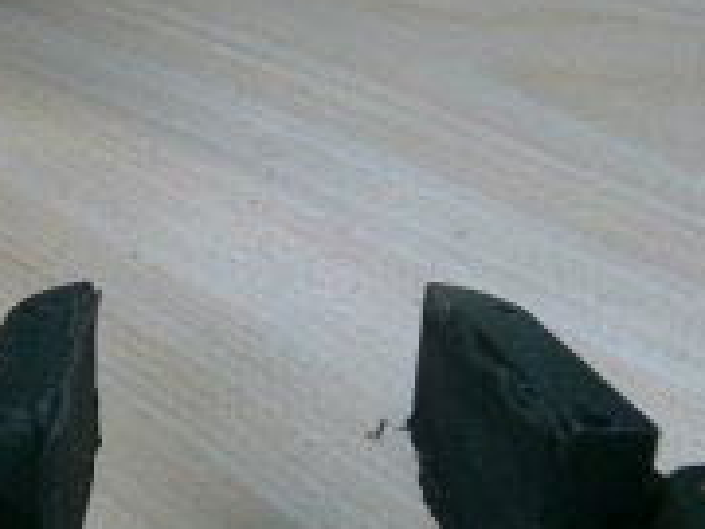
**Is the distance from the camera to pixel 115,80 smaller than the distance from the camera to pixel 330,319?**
no

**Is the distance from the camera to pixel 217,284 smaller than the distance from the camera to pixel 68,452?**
no

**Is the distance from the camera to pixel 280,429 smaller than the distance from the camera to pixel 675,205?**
yes

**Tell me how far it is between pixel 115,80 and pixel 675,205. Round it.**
12 centimeters

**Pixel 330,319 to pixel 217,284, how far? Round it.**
2 centimeters

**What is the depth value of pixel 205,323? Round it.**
16 centimeters

